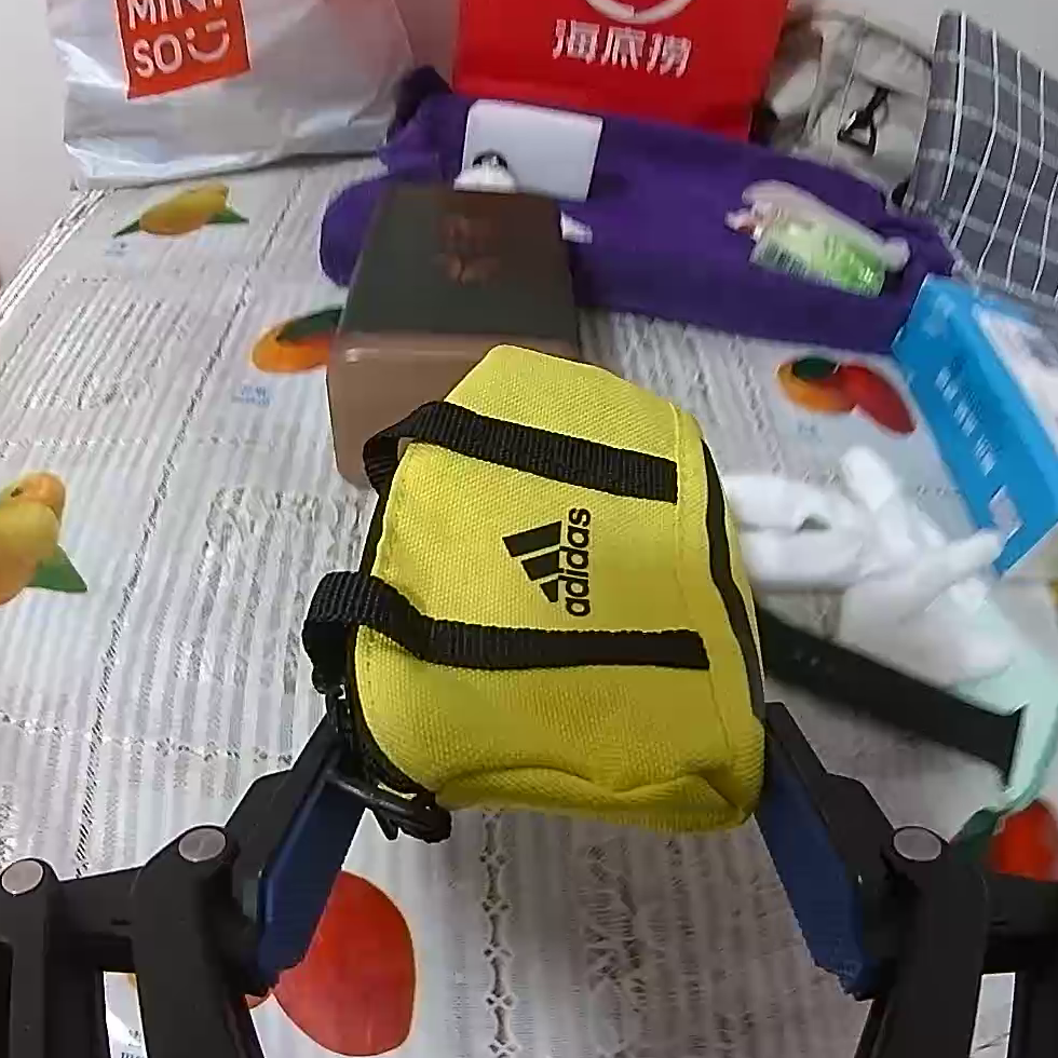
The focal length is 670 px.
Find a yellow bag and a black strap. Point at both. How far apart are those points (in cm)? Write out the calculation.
Yellow bag: at (542, 618), depth ≈ 11.1 cm
Black strap: at (578, 461), depth ≈ 13.5 cm
Offset across the image ≈ 3.0 cm
Depth offset = 13.5 − 11.1 = 2.4 cm
Total distance = √(offset across the image² + depth offset²) = √(3.0² + 2.4²) = 3.8 cm
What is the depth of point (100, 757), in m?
0.159
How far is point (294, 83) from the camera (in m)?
0.306
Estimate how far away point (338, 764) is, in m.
0.092
